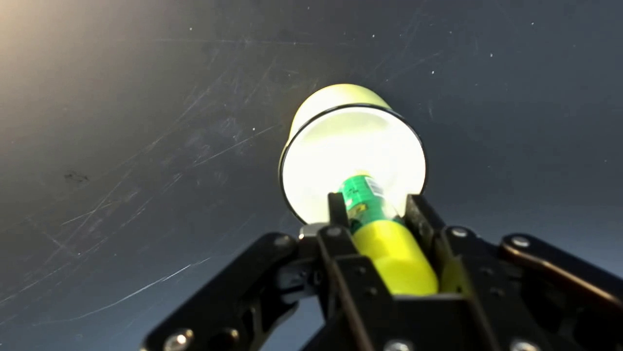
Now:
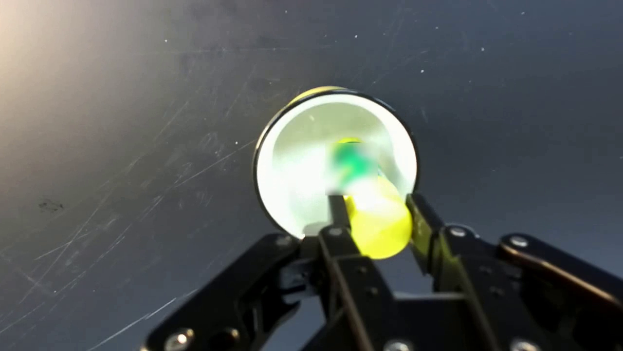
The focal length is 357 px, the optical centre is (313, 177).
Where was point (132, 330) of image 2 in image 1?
[149, 291]
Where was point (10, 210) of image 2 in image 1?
[37, 179]
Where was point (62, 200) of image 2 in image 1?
[87, 173]
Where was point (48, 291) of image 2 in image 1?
[72, 253]
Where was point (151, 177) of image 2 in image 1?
[172, 156]
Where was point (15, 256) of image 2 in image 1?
[42, 221]
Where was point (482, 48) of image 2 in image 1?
[490, 54]
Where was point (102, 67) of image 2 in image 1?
[128, 50]
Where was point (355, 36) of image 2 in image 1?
[373, 35]
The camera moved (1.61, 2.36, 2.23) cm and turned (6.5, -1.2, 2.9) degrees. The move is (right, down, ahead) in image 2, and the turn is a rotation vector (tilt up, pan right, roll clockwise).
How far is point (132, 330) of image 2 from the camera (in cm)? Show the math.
Same point in image 1: (149, 291)
Lens distortion: small
With the camera's turn undone = (149, 291) rotated by (-6.5, 1.2, -2.9) degrees = (158, 345)
Shift in x = 158 − 132 = 26 px
Pixels from centre = 158 − 313 = -155 px
Depth = (focal length × move right − pixels from centre × move ahead) / shift = (357 × 1.61 − (-155) × 2.23) / 26 = (574.77 − (-345.65)) / 26 = 920.42 / 26 = 35.4 cm
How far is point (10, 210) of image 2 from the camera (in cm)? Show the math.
Same point in image 1: (37, 179)
Lens distortion: small
With the camera's turn undone = (37, 179) rotated by (-6.5, 1.2, -2.9) degrees = (48, 233)
Shift in x = 48 − 10 = 38 px
Pixels from centre = 48 − 313 = -265 px
Depth = (focal length × move right − pixels from centre × move ahead) / shift = (357 × 1.61 − (-265) × 2.23) / 38 = (574.77 − (-590.95)) / 38 = 1165.72 / 38 = 30.7 cm
